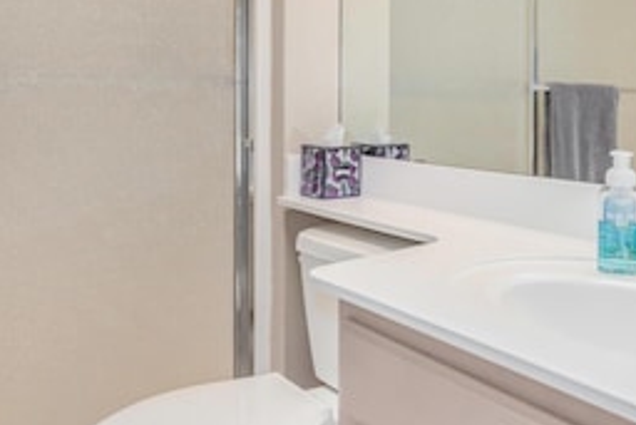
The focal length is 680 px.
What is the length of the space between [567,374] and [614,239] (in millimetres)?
425

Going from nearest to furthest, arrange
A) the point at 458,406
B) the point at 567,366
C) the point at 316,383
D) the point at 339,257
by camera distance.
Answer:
the point at 567,366 < the point at 458,406 < the point at 339,257 < the point at 316,383

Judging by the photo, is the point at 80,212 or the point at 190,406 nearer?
the point at 190,406

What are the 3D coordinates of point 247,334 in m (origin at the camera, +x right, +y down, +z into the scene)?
(-0.19, 0.32, 1.93)

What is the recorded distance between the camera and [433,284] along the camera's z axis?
93 cm

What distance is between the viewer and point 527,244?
1.20 m

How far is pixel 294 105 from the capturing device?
1.75m

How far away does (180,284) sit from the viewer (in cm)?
181

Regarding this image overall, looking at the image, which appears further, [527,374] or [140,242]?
[140,242]

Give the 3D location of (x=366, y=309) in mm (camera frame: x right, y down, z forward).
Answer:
(63, 119, 915)

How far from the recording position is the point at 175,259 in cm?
179

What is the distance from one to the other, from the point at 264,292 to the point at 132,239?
40cm

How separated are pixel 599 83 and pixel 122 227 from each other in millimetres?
1135

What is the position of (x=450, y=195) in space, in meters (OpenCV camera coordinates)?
(0.29, -0.05, 1.51)

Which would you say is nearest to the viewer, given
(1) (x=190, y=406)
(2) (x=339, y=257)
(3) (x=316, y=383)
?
(1) (x=190, y=406)

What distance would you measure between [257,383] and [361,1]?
38.4 inches

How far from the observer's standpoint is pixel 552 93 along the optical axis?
4.33ft

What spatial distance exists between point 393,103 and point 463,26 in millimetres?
269

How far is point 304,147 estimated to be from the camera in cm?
170

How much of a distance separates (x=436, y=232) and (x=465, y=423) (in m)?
0.56

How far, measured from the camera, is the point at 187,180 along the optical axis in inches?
69.3

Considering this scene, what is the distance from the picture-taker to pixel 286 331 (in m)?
1.88

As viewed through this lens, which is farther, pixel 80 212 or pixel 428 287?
pixel 80 212
